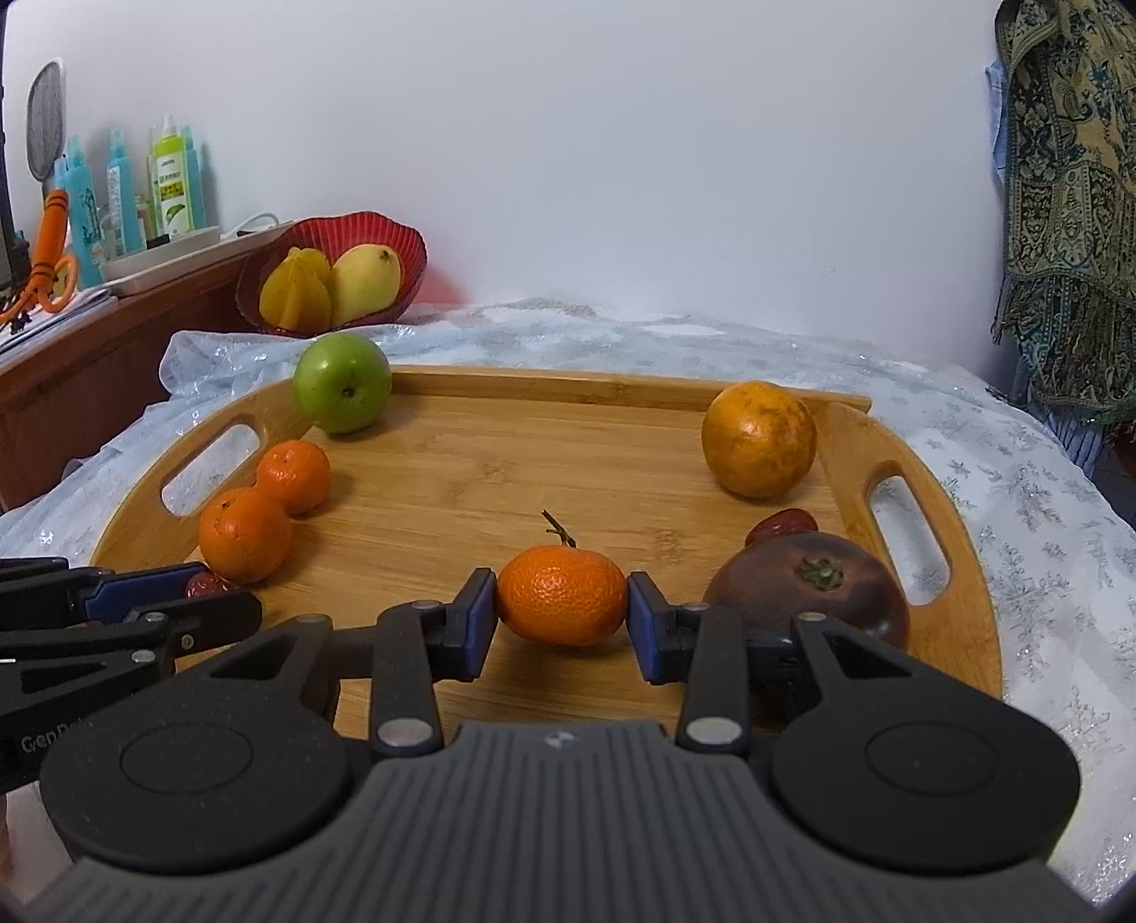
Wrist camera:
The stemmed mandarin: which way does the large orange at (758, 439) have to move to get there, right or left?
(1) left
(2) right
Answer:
(1)
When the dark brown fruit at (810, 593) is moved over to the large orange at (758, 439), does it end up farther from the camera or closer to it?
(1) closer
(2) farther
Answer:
(2)
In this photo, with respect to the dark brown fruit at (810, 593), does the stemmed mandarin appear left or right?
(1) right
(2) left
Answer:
(2)
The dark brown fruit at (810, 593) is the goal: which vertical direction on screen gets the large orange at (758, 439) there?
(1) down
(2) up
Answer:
(1)
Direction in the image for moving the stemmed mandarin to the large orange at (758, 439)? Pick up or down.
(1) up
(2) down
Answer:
(1)
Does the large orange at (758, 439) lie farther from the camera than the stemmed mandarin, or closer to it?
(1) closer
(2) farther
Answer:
(2)
